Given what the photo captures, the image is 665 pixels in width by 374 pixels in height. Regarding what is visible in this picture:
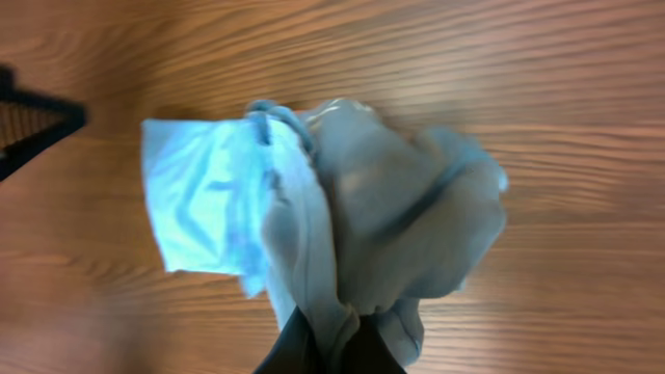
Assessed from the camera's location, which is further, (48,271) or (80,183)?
(48,271)

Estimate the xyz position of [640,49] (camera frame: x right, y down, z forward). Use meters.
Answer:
(0.234, -0.103, 0.252)

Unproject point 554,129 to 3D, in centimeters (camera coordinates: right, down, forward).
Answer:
(18.5, -4.6, 27.5)

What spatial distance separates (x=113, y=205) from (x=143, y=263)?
0.269 feet

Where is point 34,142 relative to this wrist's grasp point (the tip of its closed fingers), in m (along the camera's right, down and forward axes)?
(-0.185, -0.062, 0.115)

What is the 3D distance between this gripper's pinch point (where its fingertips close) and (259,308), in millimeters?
318

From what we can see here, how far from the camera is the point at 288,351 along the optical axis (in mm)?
60

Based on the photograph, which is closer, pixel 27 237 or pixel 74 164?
pixel 74 164

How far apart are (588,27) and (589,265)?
0.635ft

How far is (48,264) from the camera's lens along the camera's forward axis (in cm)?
47.0

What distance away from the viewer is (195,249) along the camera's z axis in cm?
36.3

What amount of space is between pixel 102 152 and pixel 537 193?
47.5 cm

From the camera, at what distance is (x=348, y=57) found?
1.021 feet

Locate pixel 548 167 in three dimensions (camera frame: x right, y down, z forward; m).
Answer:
(0.184, -0.015, 0.281)

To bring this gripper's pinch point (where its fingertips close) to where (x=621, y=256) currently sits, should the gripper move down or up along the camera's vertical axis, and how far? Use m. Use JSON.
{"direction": "down", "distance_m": 0.024}

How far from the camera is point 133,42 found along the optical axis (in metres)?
0.371

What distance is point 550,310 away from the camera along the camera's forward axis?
0.300 m

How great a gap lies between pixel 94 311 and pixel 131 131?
0.263 metres

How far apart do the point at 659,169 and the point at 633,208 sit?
34mm

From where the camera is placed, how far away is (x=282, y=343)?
6.4 centimetres

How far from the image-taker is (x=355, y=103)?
0.309 metres

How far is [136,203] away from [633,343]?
1.711ft

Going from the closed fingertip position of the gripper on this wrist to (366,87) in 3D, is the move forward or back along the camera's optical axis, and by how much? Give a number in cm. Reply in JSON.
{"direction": "forward", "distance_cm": 21.6}

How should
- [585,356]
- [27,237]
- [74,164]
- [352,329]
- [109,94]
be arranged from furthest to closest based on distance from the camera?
[27,237] > [74,164] > [109,94] > [585,356] > [352,329]

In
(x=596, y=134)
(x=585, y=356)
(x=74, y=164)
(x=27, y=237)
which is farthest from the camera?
(x=27, y=237)

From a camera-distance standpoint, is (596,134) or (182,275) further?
(182,275)

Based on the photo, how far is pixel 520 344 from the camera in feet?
1.023
